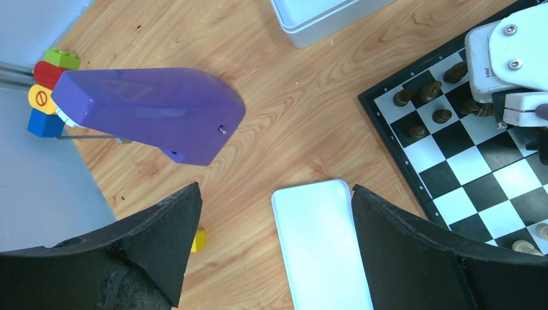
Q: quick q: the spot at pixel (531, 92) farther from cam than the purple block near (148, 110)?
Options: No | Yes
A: No
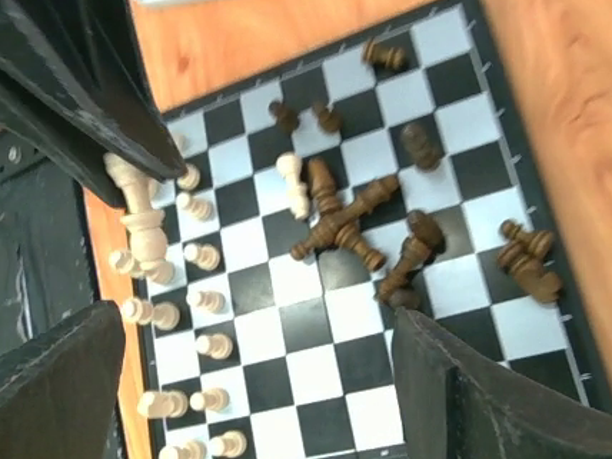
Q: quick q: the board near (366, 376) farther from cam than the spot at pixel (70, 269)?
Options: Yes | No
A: No
